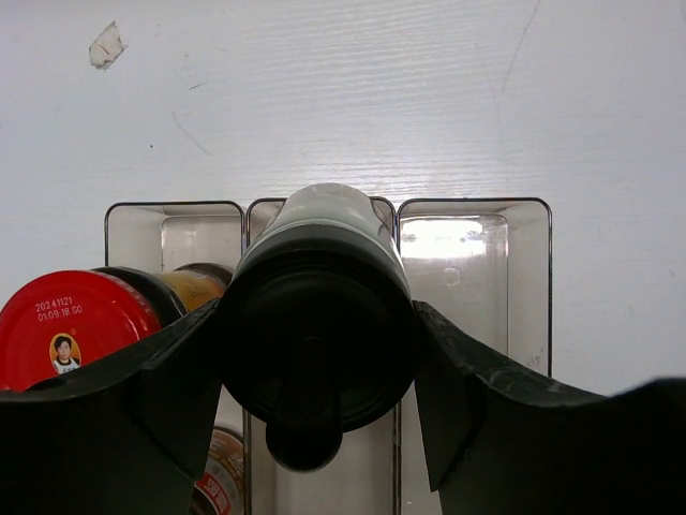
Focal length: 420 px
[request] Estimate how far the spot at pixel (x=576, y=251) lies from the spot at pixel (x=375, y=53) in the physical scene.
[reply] 7.2 in
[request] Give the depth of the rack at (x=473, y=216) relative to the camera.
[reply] 10.7 in
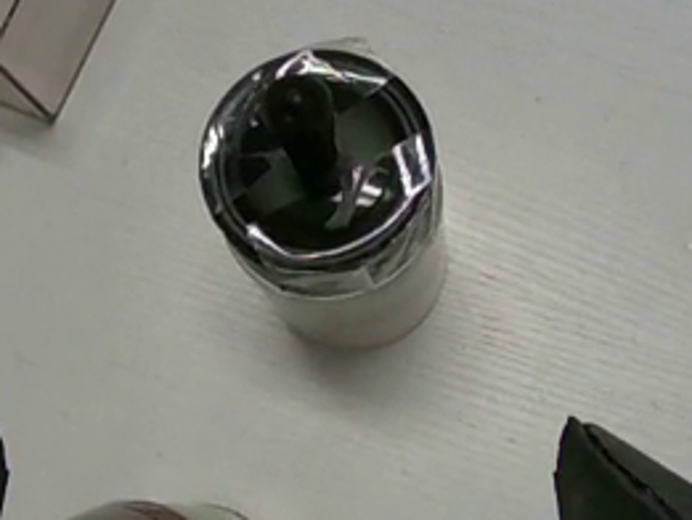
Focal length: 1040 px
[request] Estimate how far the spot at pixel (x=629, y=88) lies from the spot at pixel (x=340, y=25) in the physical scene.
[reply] 4.3 in
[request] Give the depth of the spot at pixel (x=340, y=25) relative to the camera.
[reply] 15.7 in
